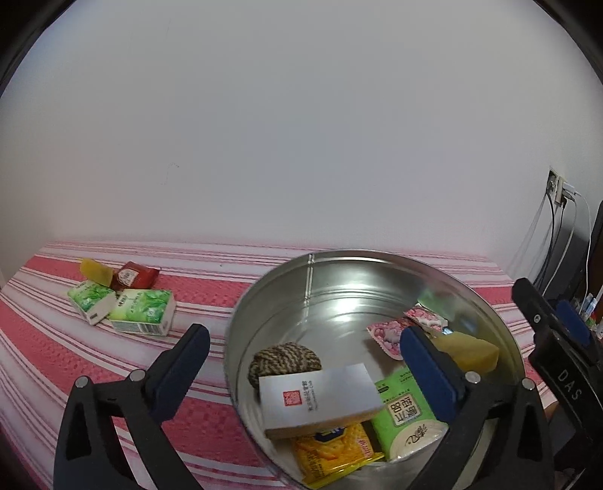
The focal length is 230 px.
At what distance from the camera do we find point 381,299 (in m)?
0.27

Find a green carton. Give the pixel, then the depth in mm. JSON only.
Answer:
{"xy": [407, 415], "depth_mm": 119}

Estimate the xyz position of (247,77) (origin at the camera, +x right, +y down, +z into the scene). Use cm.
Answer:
(-7.9, -26.0, 25.7)

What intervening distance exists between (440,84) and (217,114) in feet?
1.20

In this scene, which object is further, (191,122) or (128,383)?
(191,122)

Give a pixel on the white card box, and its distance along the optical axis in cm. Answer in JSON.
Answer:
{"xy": [320, 395], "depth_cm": 12.4}

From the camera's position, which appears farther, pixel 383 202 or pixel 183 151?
pixel 383 202

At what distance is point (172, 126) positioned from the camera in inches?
11.25

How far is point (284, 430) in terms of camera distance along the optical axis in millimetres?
105

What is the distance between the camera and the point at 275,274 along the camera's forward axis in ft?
0.71

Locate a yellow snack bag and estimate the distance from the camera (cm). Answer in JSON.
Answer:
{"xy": [331, 448], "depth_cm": 11.0}

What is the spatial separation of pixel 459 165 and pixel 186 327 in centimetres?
49.5

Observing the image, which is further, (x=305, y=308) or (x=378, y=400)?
(x=305, y=308)

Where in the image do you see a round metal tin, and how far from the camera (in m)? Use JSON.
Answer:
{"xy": [377, 259], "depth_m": 0.271}

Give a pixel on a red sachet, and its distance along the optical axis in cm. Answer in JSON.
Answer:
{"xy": [131, 277], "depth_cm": 24.5}

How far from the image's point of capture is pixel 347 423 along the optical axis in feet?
0.39

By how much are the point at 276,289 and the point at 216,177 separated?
0.742ft

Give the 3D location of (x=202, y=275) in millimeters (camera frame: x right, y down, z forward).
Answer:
(-138, 25, 301)

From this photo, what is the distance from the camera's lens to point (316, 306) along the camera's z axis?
0.850ft

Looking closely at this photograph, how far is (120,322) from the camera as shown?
0.19 m

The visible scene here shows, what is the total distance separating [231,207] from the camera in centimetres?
37.0

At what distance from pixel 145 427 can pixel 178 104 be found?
0.39 m

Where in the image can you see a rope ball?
(283,358)
